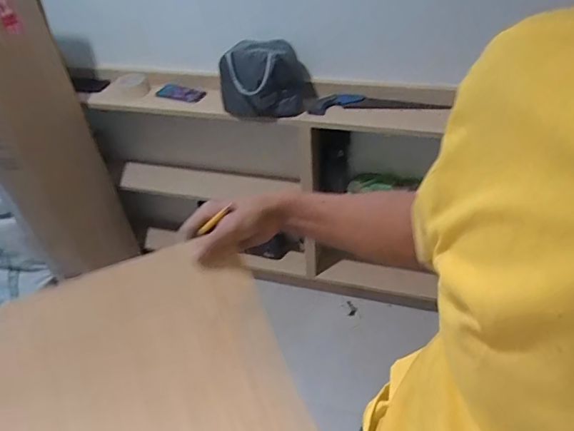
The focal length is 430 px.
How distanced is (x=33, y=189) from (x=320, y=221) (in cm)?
119.9

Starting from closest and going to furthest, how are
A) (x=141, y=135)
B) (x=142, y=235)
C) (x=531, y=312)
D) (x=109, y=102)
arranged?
(x=531, y=312) < (x=109, y=102) < (x=141, y=135) < (x=142, y=235)

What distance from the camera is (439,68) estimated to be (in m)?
1.464

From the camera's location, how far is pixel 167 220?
184.3 centimetres

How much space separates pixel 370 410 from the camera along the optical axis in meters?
0.560

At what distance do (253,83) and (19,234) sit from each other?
3.346 feet

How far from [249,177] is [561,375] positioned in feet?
4.619

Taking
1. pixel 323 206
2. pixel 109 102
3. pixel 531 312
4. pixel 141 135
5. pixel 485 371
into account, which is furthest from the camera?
pixel 141 135

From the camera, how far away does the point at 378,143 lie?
53.59 inches

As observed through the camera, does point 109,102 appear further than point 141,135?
No

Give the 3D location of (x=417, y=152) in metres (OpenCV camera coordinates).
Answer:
(0.427, -0.207, 1.414)

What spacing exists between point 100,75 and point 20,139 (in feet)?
1.132

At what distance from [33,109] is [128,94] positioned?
0.269m

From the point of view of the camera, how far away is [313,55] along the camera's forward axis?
1.185 meters

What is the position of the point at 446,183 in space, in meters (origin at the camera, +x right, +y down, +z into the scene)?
(0.110, -0.022, 0.298)

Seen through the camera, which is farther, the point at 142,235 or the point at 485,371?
the point at 142,235

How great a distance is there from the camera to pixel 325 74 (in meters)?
1.228

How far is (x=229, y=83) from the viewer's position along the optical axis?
1151 mm

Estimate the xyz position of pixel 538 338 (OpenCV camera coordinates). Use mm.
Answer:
(126, 62, 217)

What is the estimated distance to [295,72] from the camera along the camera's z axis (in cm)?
116.8

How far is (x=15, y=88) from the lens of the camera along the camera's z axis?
1.152m

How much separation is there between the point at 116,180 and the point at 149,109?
38.6 centimetres

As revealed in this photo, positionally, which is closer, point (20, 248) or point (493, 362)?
point (493, 362)
